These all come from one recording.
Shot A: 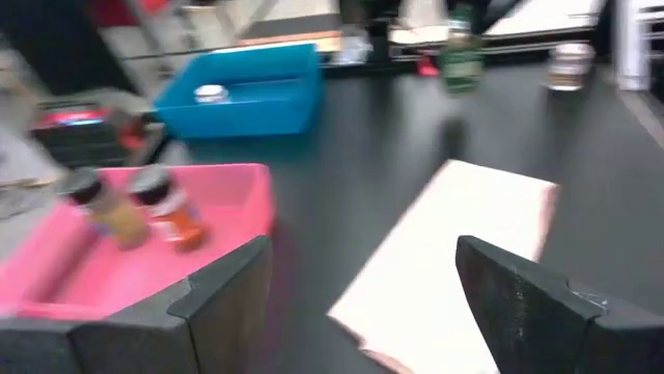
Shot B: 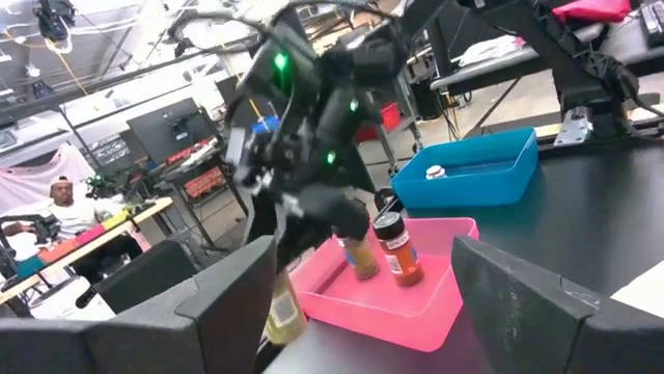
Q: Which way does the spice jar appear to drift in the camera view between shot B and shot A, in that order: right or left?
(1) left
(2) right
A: (1) left
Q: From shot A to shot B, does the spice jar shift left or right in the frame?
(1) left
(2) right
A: (2) right
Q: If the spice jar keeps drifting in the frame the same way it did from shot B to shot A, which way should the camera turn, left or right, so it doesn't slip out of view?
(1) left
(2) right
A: (1) left
